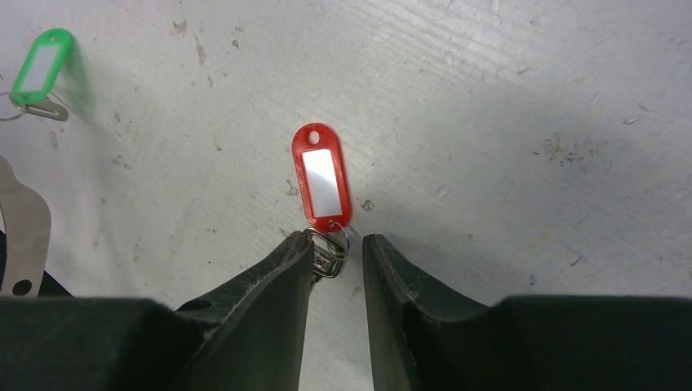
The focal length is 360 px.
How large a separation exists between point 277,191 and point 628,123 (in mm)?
139

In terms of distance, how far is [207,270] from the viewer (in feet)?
0.66

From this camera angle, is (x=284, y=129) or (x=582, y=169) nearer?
(x=582, y=169)

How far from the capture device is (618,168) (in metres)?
0.12

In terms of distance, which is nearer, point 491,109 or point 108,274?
point 491,109

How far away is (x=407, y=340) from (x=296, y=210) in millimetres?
118

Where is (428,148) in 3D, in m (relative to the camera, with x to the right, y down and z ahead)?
(0.034, -0.018, 0.140)

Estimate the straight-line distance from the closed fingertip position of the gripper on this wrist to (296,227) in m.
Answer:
0.03

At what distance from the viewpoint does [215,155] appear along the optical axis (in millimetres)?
179

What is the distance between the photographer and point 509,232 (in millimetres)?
136

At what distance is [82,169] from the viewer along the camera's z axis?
8.67 inches

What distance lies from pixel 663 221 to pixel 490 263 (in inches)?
2.26

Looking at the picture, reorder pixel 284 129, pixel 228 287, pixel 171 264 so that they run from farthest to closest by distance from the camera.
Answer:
pixel 171 264 → pixel 284 129 → pixel 228 287

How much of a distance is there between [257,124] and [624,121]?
0.14 m

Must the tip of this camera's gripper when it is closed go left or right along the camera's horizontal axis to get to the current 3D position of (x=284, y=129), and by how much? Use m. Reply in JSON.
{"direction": "left", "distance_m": 0.024}

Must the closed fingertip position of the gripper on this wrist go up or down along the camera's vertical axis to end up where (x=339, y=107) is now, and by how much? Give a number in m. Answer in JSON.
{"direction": "up", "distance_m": 0.055}

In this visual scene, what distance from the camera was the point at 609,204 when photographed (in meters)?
0.12

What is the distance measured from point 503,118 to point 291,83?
8.8cm

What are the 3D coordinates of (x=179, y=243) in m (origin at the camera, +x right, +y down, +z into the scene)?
(-0.095, 0.028, 0.204)

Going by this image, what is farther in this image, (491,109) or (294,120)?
(294,120)

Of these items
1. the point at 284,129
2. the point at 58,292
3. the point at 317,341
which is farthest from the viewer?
the point at 58,292

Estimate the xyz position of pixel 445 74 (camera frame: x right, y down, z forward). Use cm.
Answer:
(3.8, -4.5, 13.2)

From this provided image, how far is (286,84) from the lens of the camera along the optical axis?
15.6 cm

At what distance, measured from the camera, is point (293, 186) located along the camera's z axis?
167 mm

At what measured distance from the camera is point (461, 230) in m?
0.14

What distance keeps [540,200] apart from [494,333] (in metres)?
0.11

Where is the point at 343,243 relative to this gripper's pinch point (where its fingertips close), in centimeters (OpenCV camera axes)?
(0.3, 0.4, 1.3)
